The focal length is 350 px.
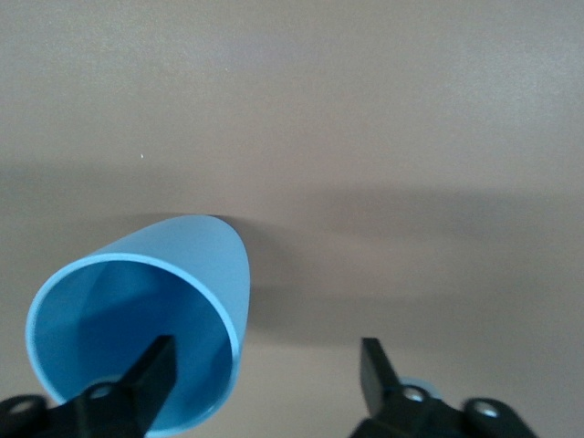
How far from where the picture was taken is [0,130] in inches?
8.30

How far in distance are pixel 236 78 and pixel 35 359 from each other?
16.4cm

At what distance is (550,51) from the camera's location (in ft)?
0.65

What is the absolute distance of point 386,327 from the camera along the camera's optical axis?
0.24 m

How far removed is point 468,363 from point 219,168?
220mm

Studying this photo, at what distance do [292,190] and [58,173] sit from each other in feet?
0.48

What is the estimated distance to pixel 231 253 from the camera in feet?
0.59

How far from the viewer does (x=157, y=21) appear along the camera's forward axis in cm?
19.4

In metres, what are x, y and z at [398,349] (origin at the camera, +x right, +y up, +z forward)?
(0.073, -0.091, 0.248)

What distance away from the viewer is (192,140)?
211 mm

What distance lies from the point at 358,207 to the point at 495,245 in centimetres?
9.3

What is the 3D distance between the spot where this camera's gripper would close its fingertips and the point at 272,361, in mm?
97

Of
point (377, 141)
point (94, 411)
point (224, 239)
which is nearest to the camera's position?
point (94, 411)

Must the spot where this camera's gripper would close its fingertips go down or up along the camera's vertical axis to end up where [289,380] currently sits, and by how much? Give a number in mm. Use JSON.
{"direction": "down", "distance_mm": 57}

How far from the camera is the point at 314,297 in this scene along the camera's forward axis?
0.24 meters

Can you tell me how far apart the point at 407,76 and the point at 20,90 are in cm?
22.5

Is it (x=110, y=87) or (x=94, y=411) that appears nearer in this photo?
(x=94, y=411)

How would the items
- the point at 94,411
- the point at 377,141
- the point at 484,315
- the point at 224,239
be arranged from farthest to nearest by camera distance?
the point at 484,315 > the point at 377,141 > the point at 224,239 > the point at 94,411

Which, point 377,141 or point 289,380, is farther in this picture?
point 289,380

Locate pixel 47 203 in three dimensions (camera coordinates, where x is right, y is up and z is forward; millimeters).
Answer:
(-157, 11, 223)

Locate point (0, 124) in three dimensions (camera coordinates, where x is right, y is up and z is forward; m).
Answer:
(-0.176, 0.057, 0.210)

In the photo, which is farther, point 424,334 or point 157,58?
point 424,334

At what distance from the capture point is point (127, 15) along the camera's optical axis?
19.4cm

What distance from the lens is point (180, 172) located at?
217mm

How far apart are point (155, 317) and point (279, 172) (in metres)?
0.11

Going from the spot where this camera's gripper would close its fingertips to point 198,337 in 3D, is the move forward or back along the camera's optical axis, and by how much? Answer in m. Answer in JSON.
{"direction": "forward", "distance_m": 0.031}

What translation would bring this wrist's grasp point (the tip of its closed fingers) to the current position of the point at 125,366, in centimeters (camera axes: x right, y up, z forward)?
(-6.8, -0.8, -0.1)
